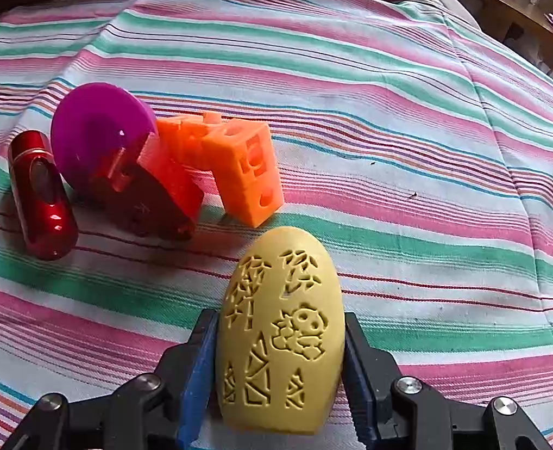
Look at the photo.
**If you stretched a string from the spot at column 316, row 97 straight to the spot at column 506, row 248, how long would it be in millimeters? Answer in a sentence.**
The estimated distance from the spot at column 506, row 248 to the spot at column 316, row 97 is 146 millimetres.

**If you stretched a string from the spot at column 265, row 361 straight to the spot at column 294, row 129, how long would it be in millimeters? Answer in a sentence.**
The estimated distance from the spot at column 294, row 129 to the spot at column 265, row 361 is 128 millimetres.

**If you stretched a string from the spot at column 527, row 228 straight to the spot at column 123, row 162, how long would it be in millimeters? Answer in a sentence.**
The estimated distance from the spot at column 123, row 162 to the spot at column 527, row 228 is 219 millimetres.

